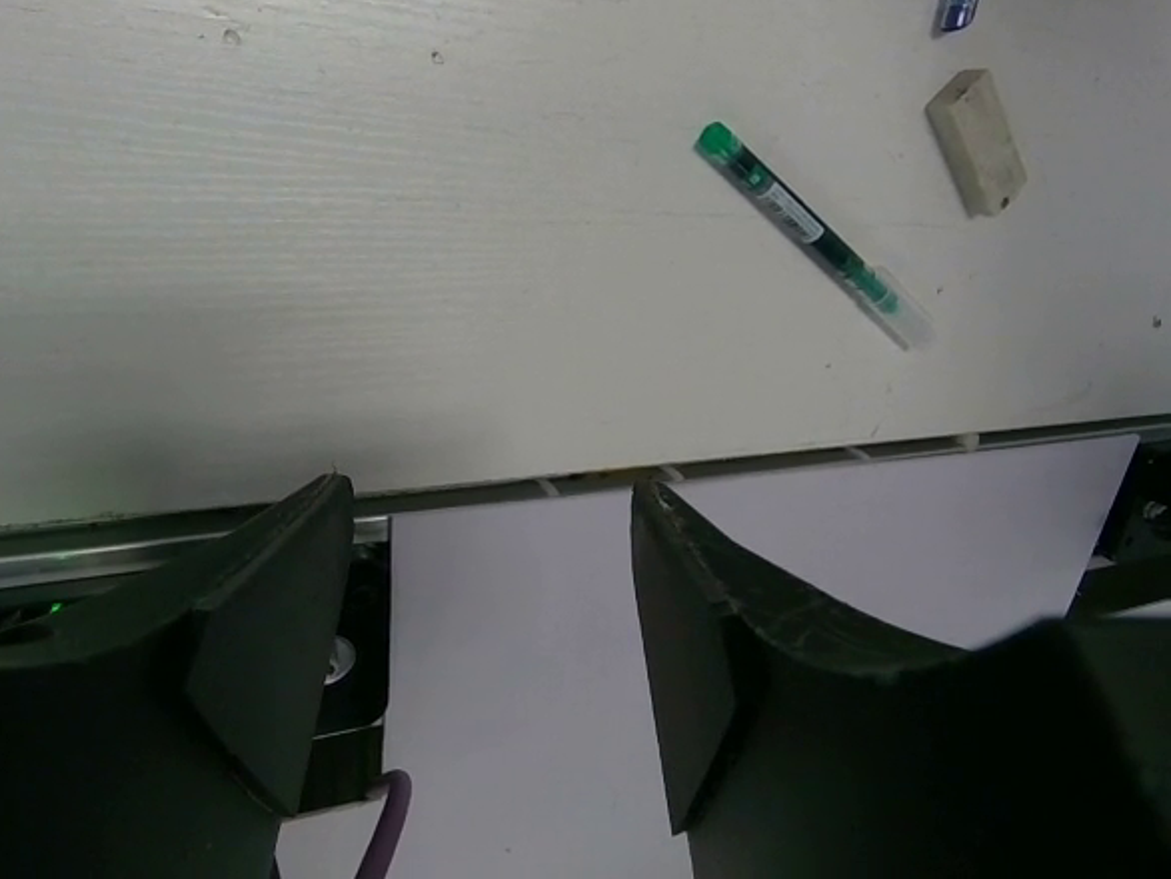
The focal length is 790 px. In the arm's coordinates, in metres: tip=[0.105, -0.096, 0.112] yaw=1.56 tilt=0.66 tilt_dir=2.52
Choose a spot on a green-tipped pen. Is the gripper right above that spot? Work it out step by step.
Green-tipped pen: pixel (810, 232)
Going straight down, the gripper lands at: (361, 350)
Gap right in the image ~ 0.159 m
Gap up in the image ~ 0.029 m
Image right, in the arm's axes = (cos(yaw), sin(yaw)) = (cos(1.56), sin(1.56)) = (0.011, 1.000)
Image up, in the arm's axes = (-sin(yaw), cos(yaw)) = (-1.000, 0.011)
Move = gap right * image right + gap up * image up = 0.159 * (0.011, 1.000) + 0.029 * (-1.000, 0.011) = (-0.027, 0.159) m
New position = tip + move = (0.105, -0.096) + (-0.027, 0.159) = (0.078, 0.063) m
Distance to move = sqrt((-0.027)**2 + 0.159**2) = 0.161 m
Lined up (within 0.02 m)? 0.161 >= 0.02, so no
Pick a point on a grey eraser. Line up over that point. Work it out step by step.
Grey eraser: pixel (972, 142)
Going straight down, the gripper lands at: (361, 350)
Gap right in the image ~ 0.226 m
Gap up in the image ~ 0.058 m
Image right, in the arm's axes = (cos(yaw), sin(yaw)) = (cos(1.56), sin(1.56)) = (0.011, 1.000)
Image up, in the arm's axes = (-sin(yaw), cos(yaw)) = (-1.000, 0.011)
Move = gap right * image right + gap up * image up = 0.226 * (0.011, 1.000) + 0.058 * (-1.000, 0.011) = (-0.056, 0.227) m
New position = tip + move = (0.105, -0.096) + (-0.056, 0.227) = (0.049, 0.131) m
Distance to move = sqrt((-0.056)**2 + 0.227**2) = 0.234 m
Lined up to begin with (within 0.02 m)? 0.234 >= 0.02, so no
